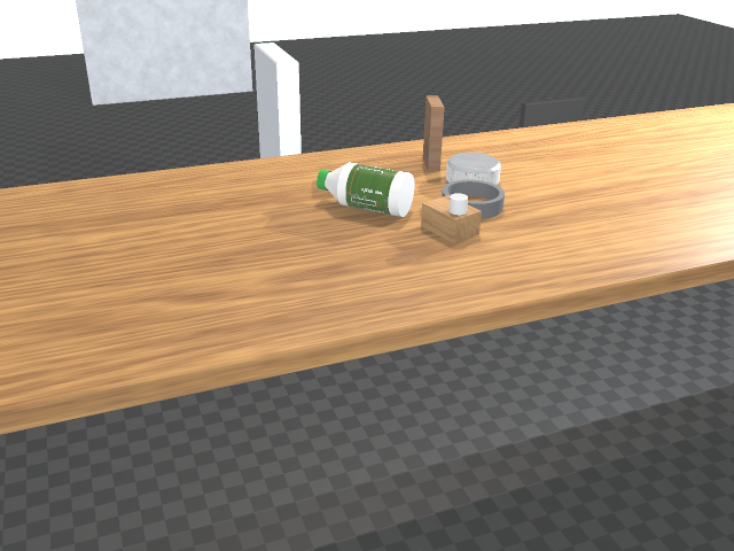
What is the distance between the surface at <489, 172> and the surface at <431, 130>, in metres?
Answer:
about 0.123m
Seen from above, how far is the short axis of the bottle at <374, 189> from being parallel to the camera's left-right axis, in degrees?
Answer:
about 66 degrees
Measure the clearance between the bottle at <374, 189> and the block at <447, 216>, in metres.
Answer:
about 0.033m
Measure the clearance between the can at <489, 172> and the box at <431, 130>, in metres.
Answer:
about 0.021m
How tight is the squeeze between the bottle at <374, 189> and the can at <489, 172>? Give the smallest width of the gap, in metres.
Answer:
about 0.103m
